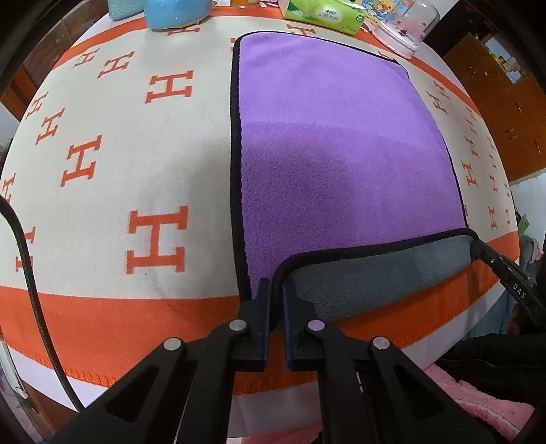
**Question:** Is the purple towel seen at (341, 147) further away from the camera than the cream cloth seen at (137, 164)?
**Answer:** Yes.

**Question:** Which one is deeper in the image, the grey strip seen at (375, 277) or the surface at (303, 352)?
**Answer:** The grey strip seen at (375, 277).

**Question:** Depth estimate for the surface at (113, 161), please.
**Answer:** 5.1 inches.

**Question:** I need to know which of the surface at (165, 272) and the surface at (326, 164) is farther from the camera.
**Answer:** The surface at (326, 164).

**Question:** Which one's nearer, the surface at (353, 143) or the surface at (114, 356)?
**Answer:** The surface at (114, 356).

**Question:** The surface at (144, 323): less than 3 inches from camera?
**Answer:** No.

